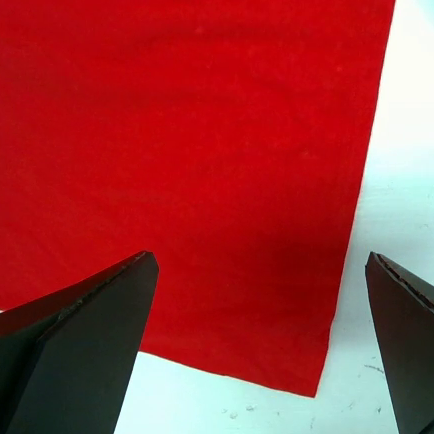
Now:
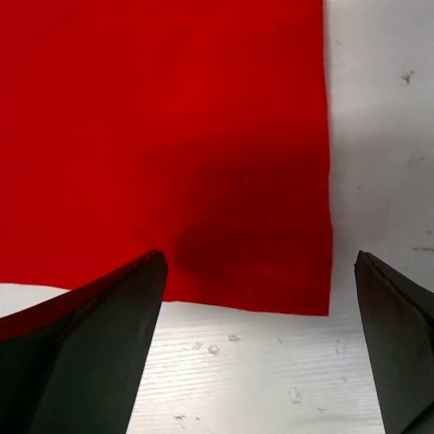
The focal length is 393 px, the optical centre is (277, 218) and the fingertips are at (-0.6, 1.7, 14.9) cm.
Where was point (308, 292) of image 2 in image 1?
[304, 370]
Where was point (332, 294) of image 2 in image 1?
[323, 374]
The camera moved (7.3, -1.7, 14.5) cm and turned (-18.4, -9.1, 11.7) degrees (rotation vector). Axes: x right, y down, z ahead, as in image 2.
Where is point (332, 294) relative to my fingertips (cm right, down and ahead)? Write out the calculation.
In image 1: (323, 374)
Lens distortion: small
With the camera's turn undone = (323, 374) rotated by (18.4, 9.1, -11.7) degrees = (400, 226)
Parallax in x = 400 - 332 = 68 px
Pixels from centre = 400 - 277 = 123 px
Depth = (focal length × move right - pixels from centre × move ahead) / parallax = (393 × 7.3 - 123 × 14.5) / 68 = (2868.9 - 1783.5) / 68 = 1085.4 / 68 = 16.0 cm
Right of the camera = (x - centre x) × depth / focal length = (332 - 277) × 16.0 / 393 = 2.2 cm
Down from the camera = (y - centre y) × depth / focal length = (294 - 218) × 16.0 / 393 = 3.1 cm
Offset = (right, down, depth) - fingertips = (2.2, 3.1, 16.0) - (-0.6, 1.7, 14.9) = (2.8, 1.4, 1.1) cm
Between the fingers? maybe
